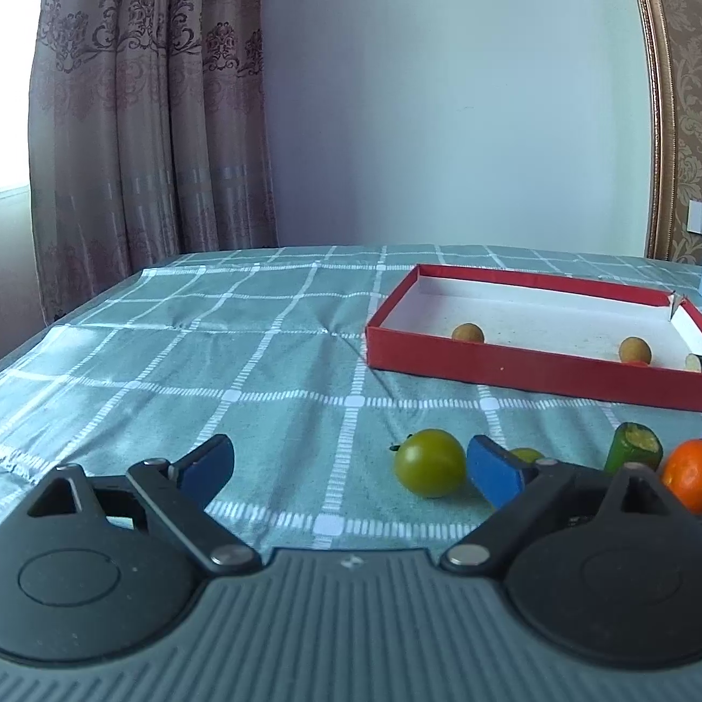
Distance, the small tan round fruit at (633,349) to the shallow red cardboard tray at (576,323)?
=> ~3.7 inches.
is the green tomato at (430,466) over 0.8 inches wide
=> Yes.
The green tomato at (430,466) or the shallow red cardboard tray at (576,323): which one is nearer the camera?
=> The green tomato.
